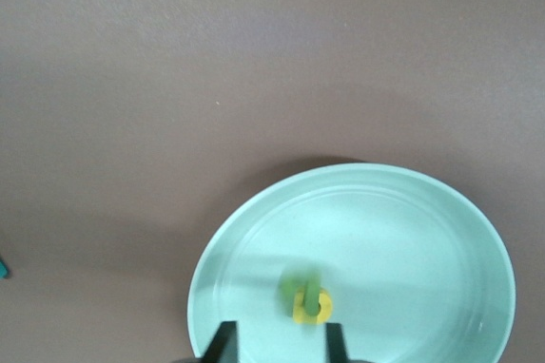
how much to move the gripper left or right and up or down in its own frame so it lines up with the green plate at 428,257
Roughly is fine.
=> right: 9 cm, then up: 2 cm
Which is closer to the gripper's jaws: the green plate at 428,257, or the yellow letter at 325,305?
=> the yellow letter
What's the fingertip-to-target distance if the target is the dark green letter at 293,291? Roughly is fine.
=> 7 cm
